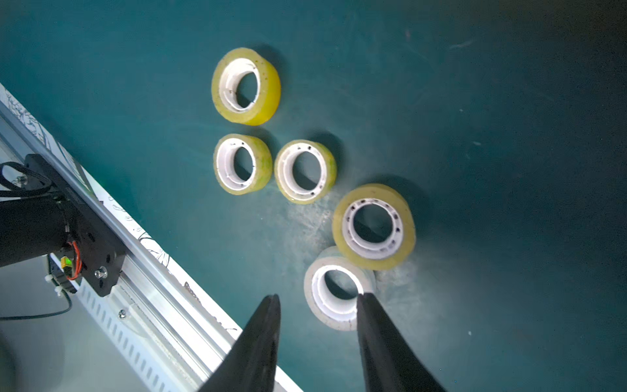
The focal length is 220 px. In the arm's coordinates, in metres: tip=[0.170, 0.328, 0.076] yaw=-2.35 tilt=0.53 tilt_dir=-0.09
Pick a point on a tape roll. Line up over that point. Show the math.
Tape roll: at (242, 61)
Going straight down, the gripper lands at: (340, 268)
Offset right in the picture ≈ -0.073 m
Offset up in the picture ≈ 0.133 m
Picture right, in the arm's axes = (cos(yaw), sin(yaw)) = (cos(-2.35), sin(-2.35)) = (-0.703, -0.711)
Picture up, in the arm's axes = (-sin(yaw), cos(yaw)) = (0.711, -0.703)
Move = offset right × picture right + offset up × picture up = -0.073 × (-0.703, -0.711) + 0.133 × (0.711, -0.703) = (0.146, -0.042) m
New position = tip + move = (0.170, 0.328) + (0.146, -0.042) = (0.316, 0.286) m
Length of the move = √(0.146² + (-0.042)²) = 0.152 m
Lined up already (within 0.02 m)? 0.152 ≥ 0.02, so no
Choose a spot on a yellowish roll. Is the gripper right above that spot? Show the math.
Yellowish roll: at (233, 142)
Going straight down, the gripper lands at: (340, 268)
Offset right in the picture ≈ -0.084 m
Offset up in the picture ≈ 0.080 m
Picture right, in the arm's axes = (cos(yaw), sin(yaw)) = (cos(-2.35), sin(-2.35)) = (-0.703, -0.711)
Picture up, in the arm's axes = (-sin(yaw), cos(yaw)) = (0.711, -0.703)
Move = offset right × picture right + offset up × picture up = -0.084 × (-0.703, -0.711) + 0.080 × (0.711, -0.703) = (0.116, 0.003) m
New position = tip + move = (0.170, 0.328) + (0.116, 0.003) = (0.286, 0.331) m
Length of the move = √(0.116² + 0.003²) = 0.116 m
Lined up (within 0.02 m)? 0.116 ≥ 0.02, so no
